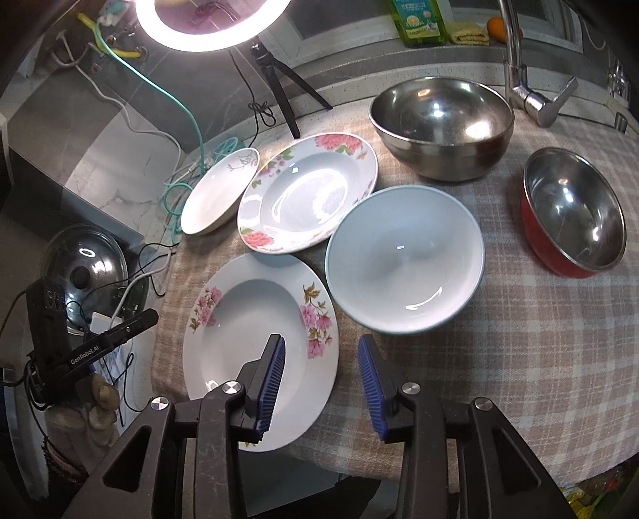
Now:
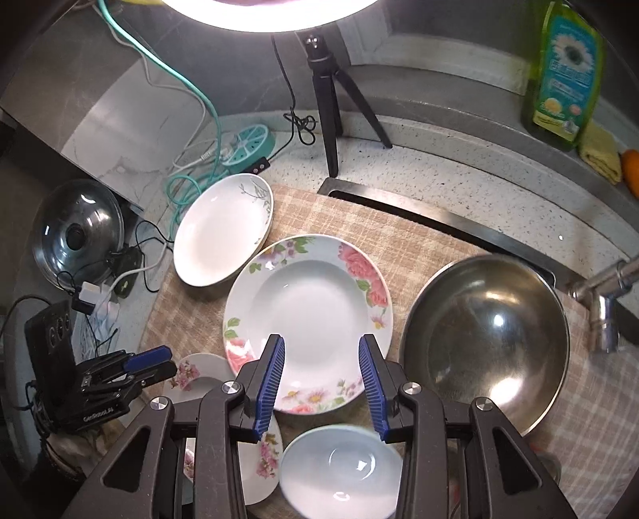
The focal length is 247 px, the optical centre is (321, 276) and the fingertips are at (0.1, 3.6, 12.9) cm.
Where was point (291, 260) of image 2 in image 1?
[283, 168]
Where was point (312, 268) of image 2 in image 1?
[302, 164]
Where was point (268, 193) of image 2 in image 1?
[252, 154]
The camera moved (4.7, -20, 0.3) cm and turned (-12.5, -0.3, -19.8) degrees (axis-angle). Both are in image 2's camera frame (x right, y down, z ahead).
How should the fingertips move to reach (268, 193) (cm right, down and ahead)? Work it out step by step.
Same point in image 1: (252, 154)
Lens distortion: too large to triangulate
Estimated depth ≈ 31.7 cm
Right of the camera ≈ -7.2 cm
Down from the camera ≈ -11.3 cm
Offset = (right, down, depth) - fingertips = (-7.2, -11.3, 31.7) - (0.1, 3.6, 12.9) = (-7.3, -14.9, 18.8) cm
Between the fingers? no
